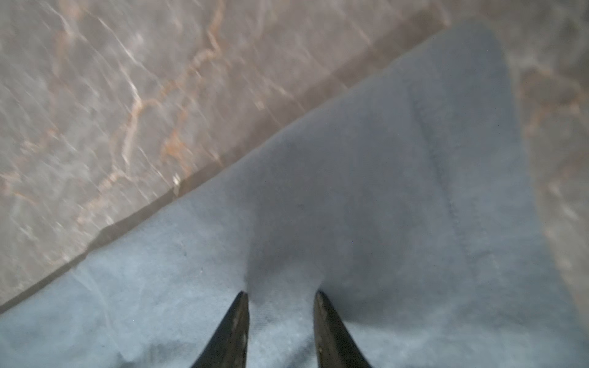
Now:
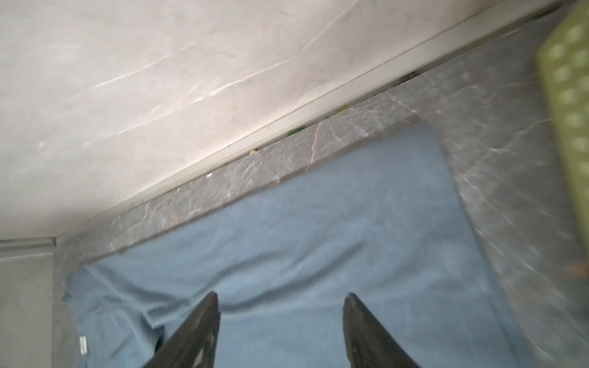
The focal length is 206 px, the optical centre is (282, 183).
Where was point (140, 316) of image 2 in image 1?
out of view
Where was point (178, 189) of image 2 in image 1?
out of view
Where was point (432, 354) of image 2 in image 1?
[433, 240]
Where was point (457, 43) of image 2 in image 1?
out of view
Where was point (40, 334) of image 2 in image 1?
out of view
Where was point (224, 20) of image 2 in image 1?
out of view
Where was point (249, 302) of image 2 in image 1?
[104, 245]
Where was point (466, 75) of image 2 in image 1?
out of view
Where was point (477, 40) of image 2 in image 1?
out of view
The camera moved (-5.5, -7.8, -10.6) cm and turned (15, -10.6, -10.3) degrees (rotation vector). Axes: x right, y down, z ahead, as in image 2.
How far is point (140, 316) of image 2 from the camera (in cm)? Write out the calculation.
In image 1: out of view, so can't triangulate
Depth by eye ≈ 32.1 cm
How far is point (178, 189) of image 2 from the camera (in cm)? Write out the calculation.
In image 1: out of view, so can't triangulate
Depth by eye ≈ 31.4 cm
